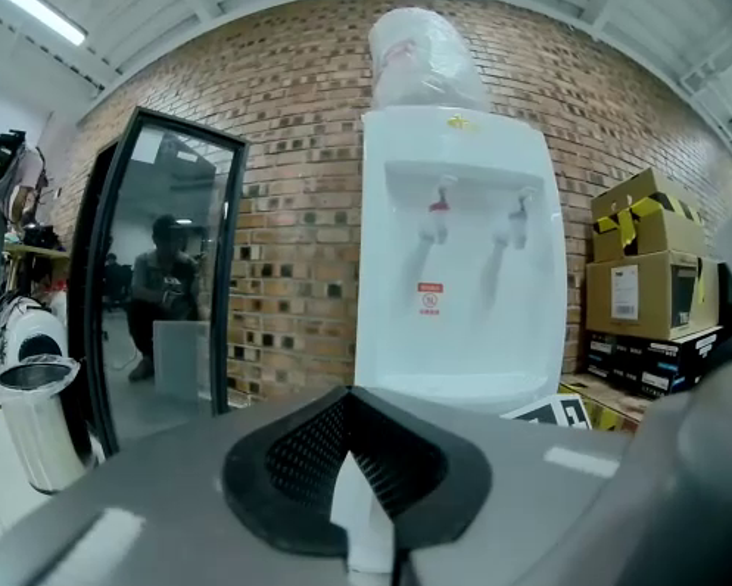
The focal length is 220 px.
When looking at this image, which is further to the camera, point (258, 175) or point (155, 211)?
point (258, 175)

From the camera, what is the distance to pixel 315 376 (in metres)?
0.702

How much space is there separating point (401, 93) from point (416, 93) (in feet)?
0.105

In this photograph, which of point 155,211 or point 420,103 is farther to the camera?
point 155,211

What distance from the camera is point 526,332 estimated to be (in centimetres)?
29.1

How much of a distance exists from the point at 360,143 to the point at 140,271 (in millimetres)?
789

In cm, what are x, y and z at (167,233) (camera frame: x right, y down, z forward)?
(-52.9, -15.3, 44.5)

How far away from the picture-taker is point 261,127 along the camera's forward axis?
711 mm

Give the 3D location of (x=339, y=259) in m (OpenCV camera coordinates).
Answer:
(-0.084, -0.105, 0.692)

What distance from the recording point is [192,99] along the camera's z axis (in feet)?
2.443

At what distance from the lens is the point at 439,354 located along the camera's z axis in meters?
0.295

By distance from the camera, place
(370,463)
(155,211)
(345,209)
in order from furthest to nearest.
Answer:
(345,209) > (155,211) > (370,463)

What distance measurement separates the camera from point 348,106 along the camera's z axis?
68.6 centimetres

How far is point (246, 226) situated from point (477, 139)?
0.753 m

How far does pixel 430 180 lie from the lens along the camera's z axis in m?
0.292

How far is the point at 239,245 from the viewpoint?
719mm

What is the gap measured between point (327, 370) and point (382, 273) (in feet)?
1.726

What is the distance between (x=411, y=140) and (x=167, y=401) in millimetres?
831

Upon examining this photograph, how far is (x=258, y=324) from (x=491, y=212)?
0.736 m

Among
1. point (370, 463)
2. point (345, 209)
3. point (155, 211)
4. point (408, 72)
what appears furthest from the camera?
point (345, 209)

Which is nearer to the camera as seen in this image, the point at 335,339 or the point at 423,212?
the point at 423,212

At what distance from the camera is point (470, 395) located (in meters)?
0.240

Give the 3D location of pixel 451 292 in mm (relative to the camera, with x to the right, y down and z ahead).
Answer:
(117, 0, 297)
